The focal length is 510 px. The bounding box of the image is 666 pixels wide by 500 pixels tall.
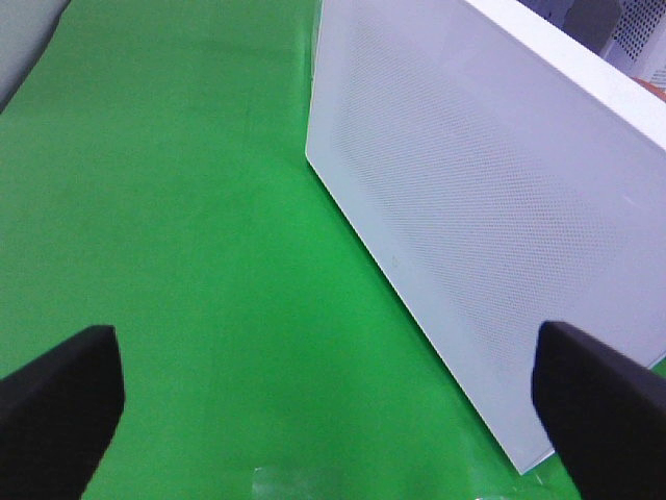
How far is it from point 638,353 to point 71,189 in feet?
1.56

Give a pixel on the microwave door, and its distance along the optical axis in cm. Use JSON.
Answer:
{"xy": [468, 199], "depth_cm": 31.9}

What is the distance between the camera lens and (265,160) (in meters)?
0.54

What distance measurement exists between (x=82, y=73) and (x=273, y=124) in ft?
0.79

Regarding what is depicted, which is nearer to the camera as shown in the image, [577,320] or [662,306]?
[662,306]

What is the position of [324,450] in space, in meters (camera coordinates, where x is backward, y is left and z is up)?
(-0.355, 0.005, -0.153)

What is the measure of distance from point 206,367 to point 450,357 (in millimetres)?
183

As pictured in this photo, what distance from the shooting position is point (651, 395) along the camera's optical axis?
85 mm

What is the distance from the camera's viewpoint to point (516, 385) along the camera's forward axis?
0.33 meters

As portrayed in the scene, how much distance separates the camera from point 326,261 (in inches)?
18.16

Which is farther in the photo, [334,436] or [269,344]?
[269,344]

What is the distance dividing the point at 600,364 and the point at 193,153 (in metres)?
0.49

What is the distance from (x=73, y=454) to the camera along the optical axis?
10.0cm

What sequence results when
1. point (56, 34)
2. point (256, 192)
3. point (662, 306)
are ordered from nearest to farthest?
point (662, 306) < point (256, 192) < point (56, 34)

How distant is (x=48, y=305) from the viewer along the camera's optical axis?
0.41 meters

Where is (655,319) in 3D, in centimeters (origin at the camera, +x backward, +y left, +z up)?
(-22.9, -14.3, -4.1)

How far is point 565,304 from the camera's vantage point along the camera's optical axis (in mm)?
274

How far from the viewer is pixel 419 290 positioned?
0.40 metres
